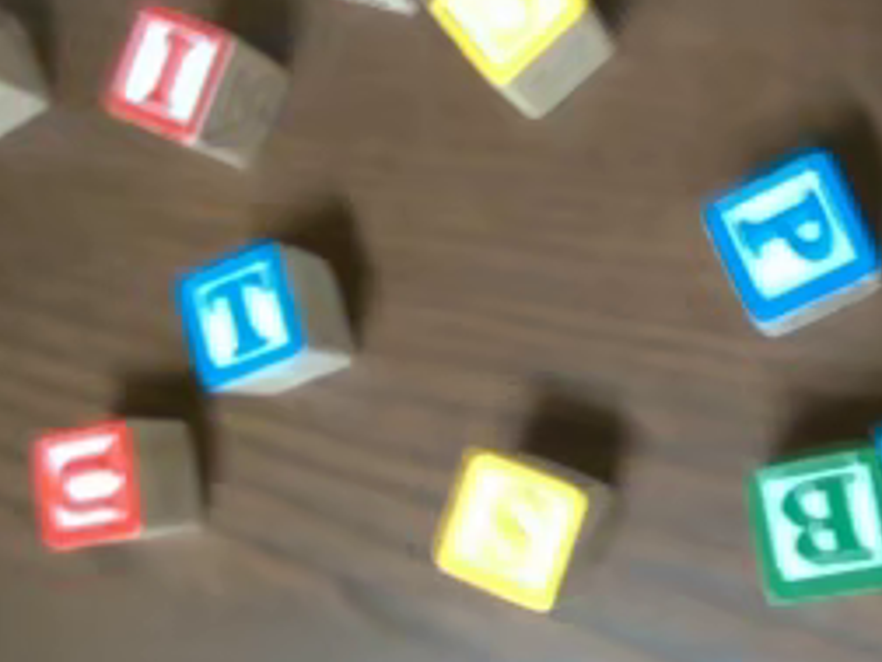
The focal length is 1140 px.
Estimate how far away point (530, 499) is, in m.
0.266
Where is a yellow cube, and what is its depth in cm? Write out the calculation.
Position in the image: (509, 541)
Edge pixels: (488, 590), (535, 465)
Size in pixels = √((535 - 488)² + (590 - 465)²) = 134 px
Physical size ≈ 3.1 cm
Distance = focal length · physical size / size in pixels = 1140 · 3.1 / 134 = 26.4 cm
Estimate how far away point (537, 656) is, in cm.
29.6
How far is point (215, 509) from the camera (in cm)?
32.3
